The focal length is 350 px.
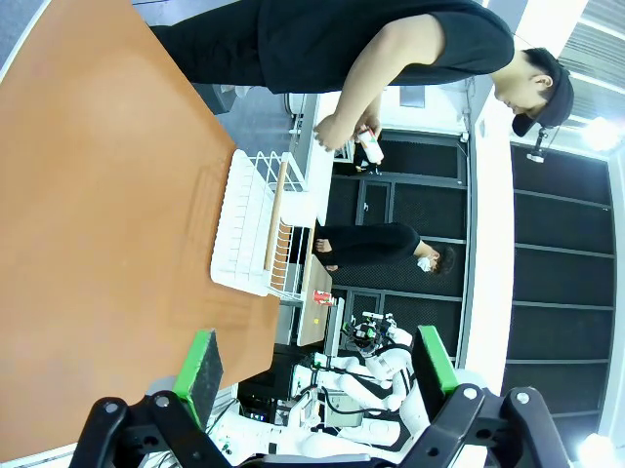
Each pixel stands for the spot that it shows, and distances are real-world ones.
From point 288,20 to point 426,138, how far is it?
11.077 feet

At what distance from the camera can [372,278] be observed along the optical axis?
3431mm

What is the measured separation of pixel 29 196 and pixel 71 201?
6.6cm

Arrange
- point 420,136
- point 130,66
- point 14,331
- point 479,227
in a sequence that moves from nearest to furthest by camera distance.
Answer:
point 14,331, point 130,66, point 479,227, point 420,136

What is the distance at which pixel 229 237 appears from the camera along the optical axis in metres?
0.824

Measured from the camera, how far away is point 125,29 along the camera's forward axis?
1.237ft

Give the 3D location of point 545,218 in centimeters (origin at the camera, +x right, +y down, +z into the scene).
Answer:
(244.7, -21.4, 315.7)

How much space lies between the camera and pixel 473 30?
581 millimetres

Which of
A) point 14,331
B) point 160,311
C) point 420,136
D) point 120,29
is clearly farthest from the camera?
point 420,136

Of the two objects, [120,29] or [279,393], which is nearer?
[120,29]

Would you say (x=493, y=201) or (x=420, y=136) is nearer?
(x=493, y=201)

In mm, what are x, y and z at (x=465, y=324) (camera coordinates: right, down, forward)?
(1483, 824, 3150)

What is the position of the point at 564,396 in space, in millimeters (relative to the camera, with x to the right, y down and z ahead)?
(2607, 1624, 2728)

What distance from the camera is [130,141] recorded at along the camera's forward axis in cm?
44.3

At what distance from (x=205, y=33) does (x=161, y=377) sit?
748mm

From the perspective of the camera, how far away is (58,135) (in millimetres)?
311

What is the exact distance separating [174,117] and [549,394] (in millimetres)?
3885

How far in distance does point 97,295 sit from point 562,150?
4.453 meters

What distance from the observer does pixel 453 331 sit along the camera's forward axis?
10.461 ft

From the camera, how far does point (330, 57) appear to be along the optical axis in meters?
0.694

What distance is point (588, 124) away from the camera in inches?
112.56

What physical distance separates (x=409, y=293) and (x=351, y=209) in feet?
3.496

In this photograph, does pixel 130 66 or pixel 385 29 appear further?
pixel 385 29
